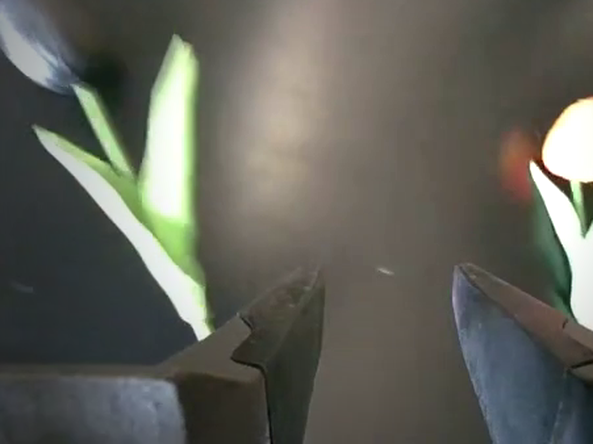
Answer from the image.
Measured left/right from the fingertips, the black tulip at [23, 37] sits 12.7 centimetres to the left.
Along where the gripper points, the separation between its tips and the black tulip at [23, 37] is 6.2 centimetres.
